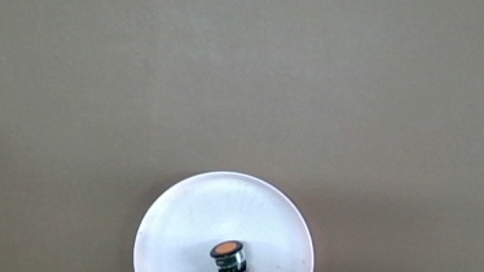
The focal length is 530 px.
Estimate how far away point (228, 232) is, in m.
0.561
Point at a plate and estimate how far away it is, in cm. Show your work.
Location: (211, 209)
Endpoints: (134, 258), (312, 258)
Size in the image = 312 - 134 = 178 px
Physical size ≈ 18.6 cm
Distance = focal length * physical size / size in the image = 530 * 18.6 / 178 = 55.4 cm
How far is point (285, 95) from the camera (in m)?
0.547
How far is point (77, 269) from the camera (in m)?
0.574
